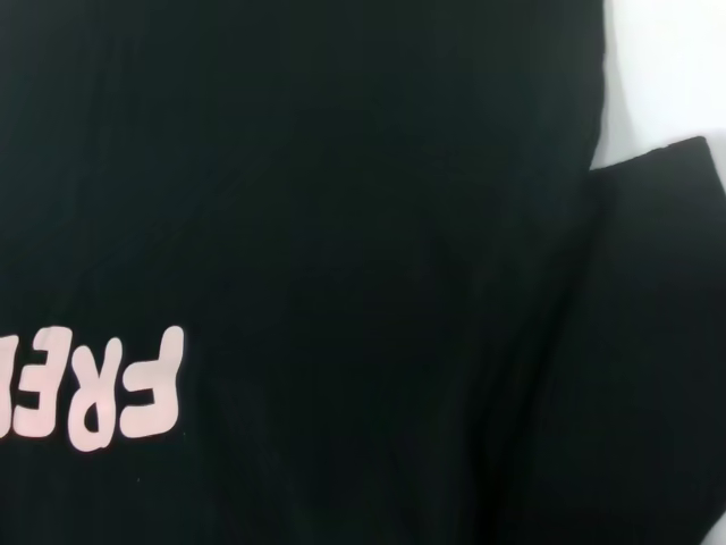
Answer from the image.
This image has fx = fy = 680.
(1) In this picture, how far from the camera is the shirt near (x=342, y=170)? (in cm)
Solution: 29.2
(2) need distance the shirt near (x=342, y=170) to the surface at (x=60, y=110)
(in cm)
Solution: 22.4
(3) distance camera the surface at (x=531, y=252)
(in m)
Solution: 0.236
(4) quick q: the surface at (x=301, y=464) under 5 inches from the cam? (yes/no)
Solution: No
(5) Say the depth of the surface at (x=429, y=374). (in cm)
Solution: 24.0
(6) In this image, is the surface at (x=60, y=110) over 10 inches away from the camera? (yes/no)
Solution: Yes
